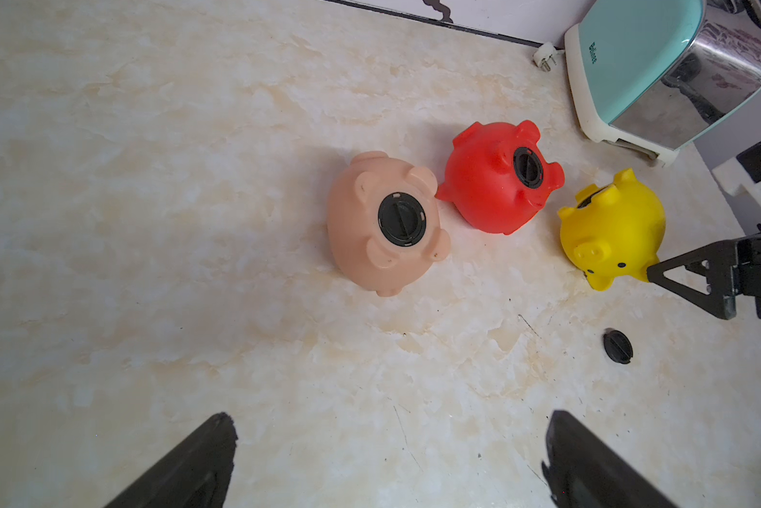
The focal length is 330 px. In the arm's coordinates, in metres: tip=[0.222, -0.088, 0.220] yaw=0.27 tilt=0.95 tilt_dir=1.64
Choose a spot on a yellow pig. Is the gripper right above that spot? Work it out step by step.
Yellow pig: at (614, 227)
Going straight down, the gripper lands at: (323, 422)
Gap right in the picture ≈ 0.299 m
Gap up in the picture ≈ 0.179 m
Picture right, in the arm's axes = (cos(yaw), sin(yaw)) = (cos(0.27), sin(0.27)) = (0.964, 0.267)
Picture up, in the arm's axes = (-sin(yaw), cos(yaw)) = (-0.267, 0.964)
Move = gap right · picture right + gap up · picture up = 0.299 · (0.964, 0.267) + 0.179 · (-0.267, 0.964) = (0.240, 0.252) m
New position = tip + move = (0.222, -0.088) + (0.240, 0.252) = (0.462, 0.164) m
Length of the move = √(0.240² + 0.252²) = 0.348 m
Lined up (within 0.02 m)? 0.348 ≥ 0.02, so no
